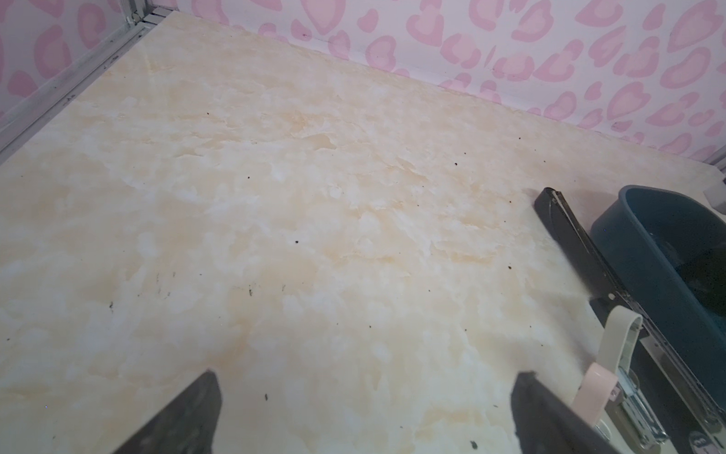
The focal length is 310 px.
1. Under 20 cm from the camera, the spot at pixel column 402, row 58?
no
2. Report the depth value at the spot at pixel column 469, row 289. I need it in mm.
313 mm
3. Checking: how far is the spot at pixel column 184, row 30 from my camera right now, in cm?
45.2 cm
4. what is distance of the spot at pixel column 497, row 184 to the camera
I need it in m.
0.425 m
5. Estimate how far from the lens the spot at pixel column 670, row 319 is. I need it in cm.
30.9 cm
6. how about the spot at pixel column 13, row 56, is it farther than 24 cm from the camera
yes
